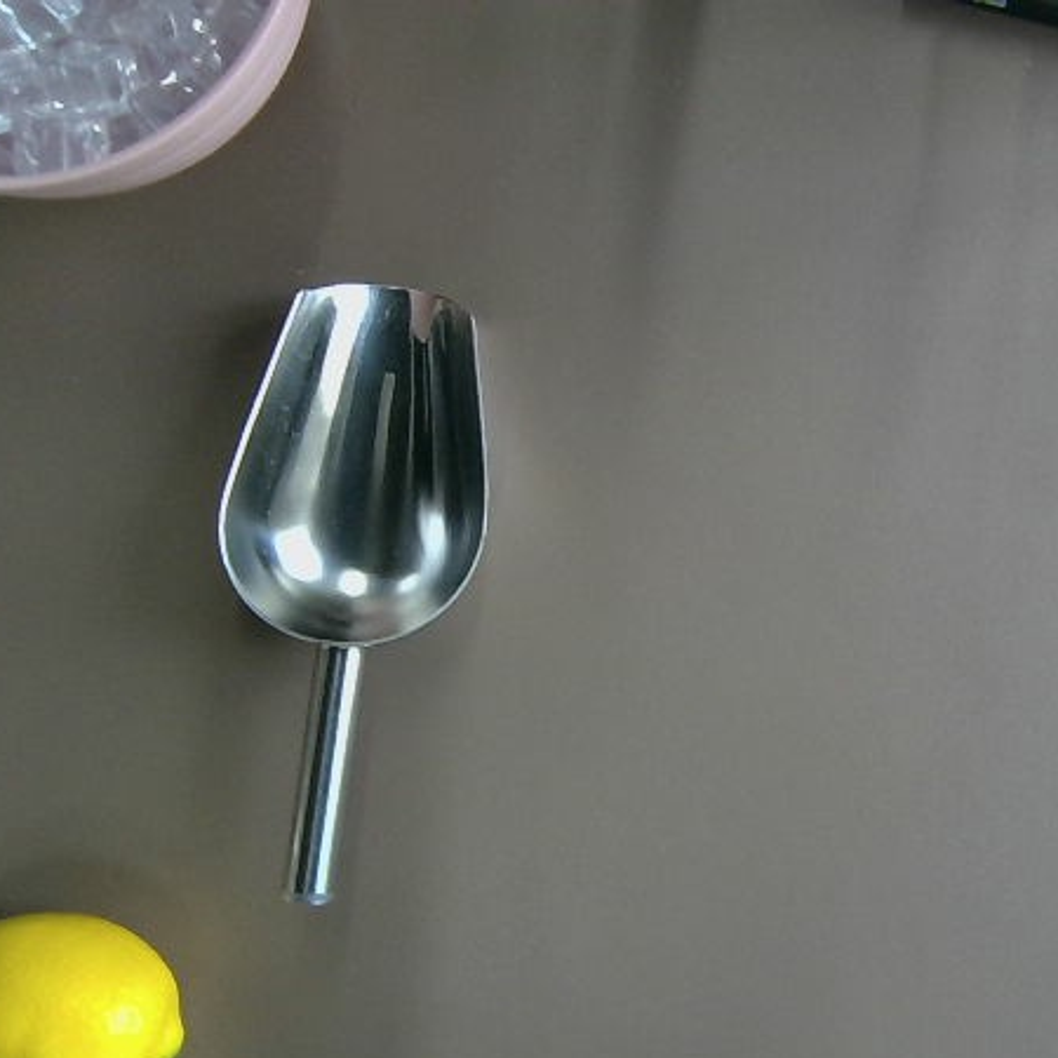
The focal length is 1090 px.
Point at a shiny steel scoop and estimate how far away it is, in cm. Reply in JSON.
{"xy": [358, 469], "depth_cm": 42.4}
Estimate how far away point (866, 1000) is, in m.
0.467
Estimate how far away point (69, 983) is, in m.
0.393
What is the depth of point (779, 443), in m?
0.456
